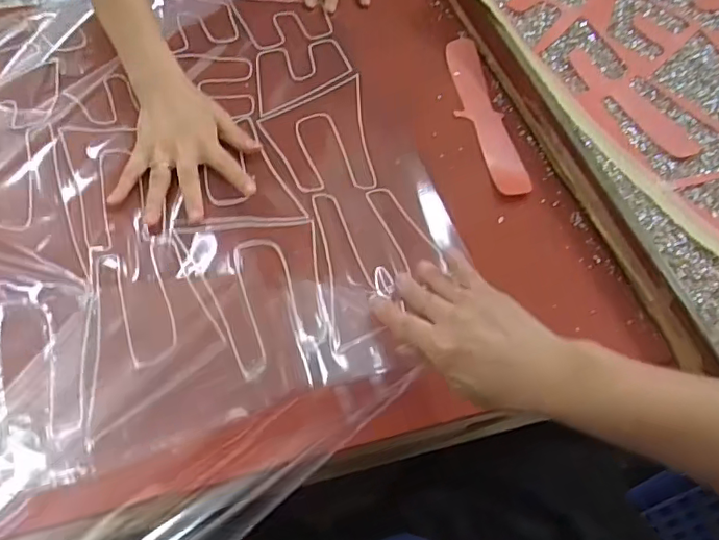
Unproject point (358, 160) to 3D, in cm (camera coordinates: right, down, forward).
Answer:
(0.0, -10.5, 58.3)

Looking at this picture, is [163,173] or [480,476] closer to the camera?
[480,476]

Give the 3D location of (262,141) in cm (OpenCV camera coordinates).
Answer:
(-9.8, -12.9, 60.9)

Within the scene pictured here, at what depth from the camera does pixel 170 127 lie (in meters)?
0.58

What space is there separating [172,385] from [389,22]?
1.664ft

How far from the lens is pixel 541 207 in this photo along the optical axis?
0.59 meters

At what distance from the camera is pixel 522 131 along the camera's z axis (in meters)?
0.65

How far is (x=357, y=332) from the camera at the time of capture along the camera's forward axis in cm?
45.5

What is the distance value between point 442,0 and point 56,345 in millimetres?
599

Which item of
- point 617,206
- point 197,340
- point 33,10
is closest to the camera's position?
point 197,340

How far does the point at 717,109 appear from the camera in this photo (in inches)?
26.24

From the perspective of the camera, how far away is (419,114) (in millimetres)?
648

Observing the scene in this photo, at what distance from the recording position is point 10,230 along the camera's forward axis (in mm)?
490

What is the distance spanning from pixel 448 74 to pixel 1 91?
47.0cm

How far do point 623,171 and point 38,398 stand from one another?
0.56 meters

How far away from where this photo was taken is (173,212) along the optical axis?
1.801 ft

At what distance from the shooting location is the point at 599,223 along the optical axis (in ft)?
1.86

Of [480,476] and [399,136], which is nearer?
[480,476]

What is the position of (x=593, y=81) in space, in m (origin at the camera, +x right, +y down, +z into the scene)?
(0.264, -0.212, 0.686)

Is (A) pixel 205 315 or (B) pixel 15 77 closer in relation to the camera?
(A) pixel 205 315

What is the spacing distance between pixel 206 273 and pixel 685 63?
23.63 inches

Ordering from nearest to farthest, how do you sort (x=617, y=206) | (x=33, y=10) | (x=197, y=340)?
1. (x=197, y=340)
2. (x=617, y=206)
3. (x=33, y=10)

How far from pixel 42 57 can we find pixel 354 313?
1.470ft
